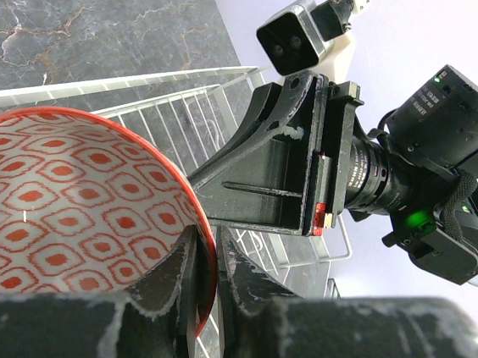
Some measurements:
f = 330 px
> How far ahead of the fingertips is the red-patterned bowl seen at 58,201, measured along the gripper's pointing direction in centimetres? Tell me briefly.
Close to 1.9cm.
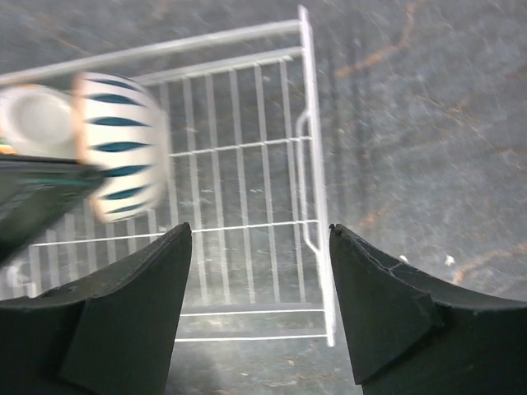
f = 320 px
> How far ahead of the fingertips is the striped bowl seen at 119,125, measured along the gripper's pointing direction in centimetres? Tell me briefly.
Close to 8.1cm.
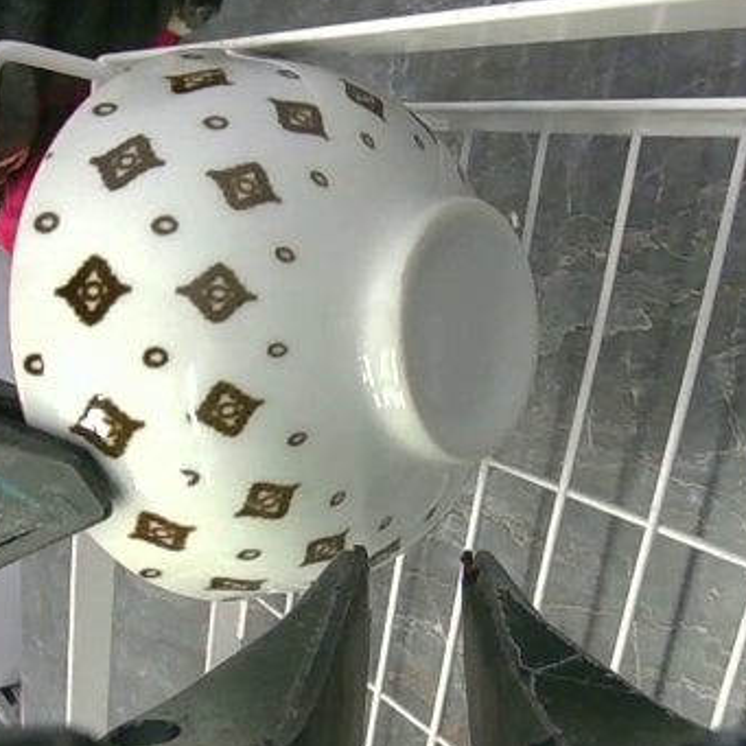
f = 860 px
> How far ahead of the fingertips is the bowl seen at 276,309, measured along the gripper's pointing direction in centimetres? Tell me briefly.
Close to 2.3cm.
